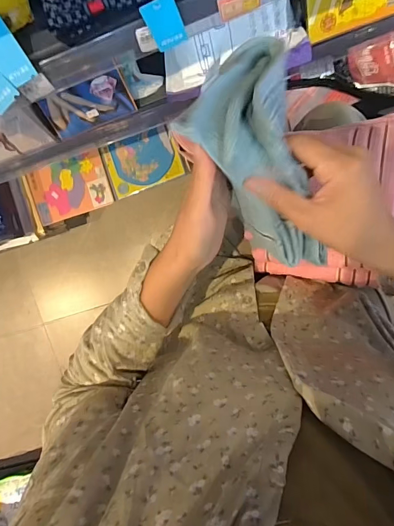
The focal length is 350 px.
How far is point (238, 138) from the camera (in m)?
0.26
